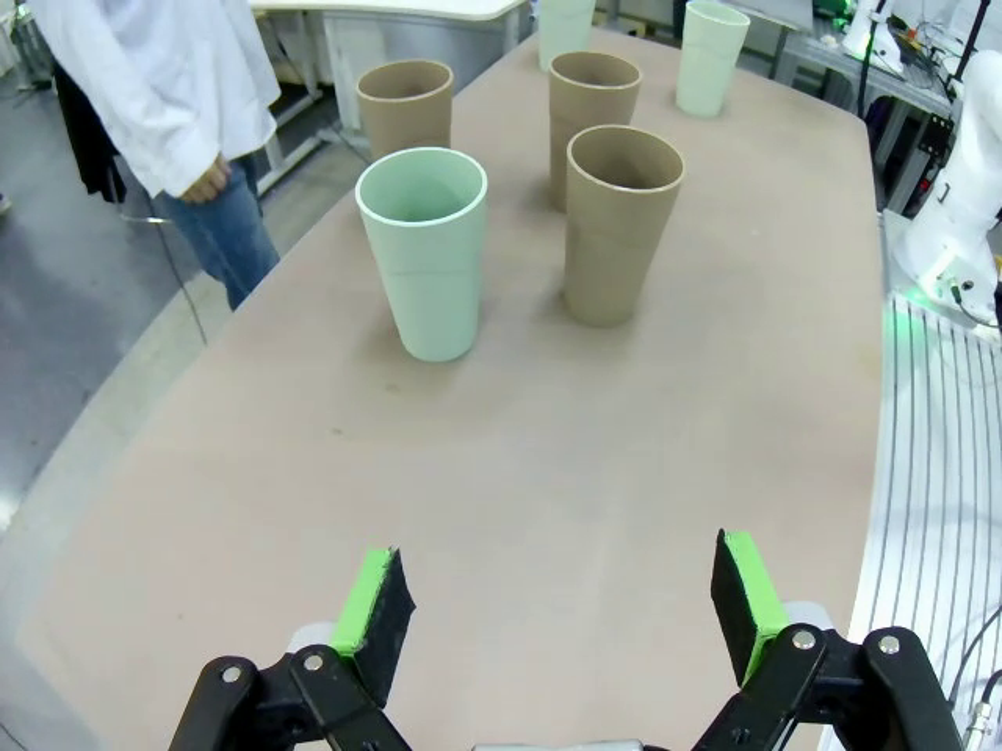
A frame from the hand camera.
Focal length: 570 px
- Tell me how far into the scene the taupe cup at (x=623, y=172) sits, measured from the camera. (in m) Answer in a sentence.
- The taupe cup at (x=623, y=172) lies at roughly 0.440 m from the camera.
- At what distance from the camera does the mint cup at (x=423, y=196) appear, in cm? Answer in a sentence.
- The distance from the camera to the mint cup at (x=423, y=196) is 41.3 cm.
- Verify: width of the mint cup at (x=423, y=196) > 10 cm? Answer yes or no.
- No
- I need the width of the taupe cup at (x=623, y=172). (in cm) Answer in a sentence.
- Width-wise, the taupe cup at (x=623, y=172) comes in at 7.4 cm.
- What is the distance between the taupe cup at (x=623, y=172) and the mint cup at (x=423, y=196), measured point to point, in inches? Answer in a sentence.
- In the real scene, the taupe cup at (x=623, y=172) and the mint cup at (x=423, y=196) are separated by 6.5 in, point to point.
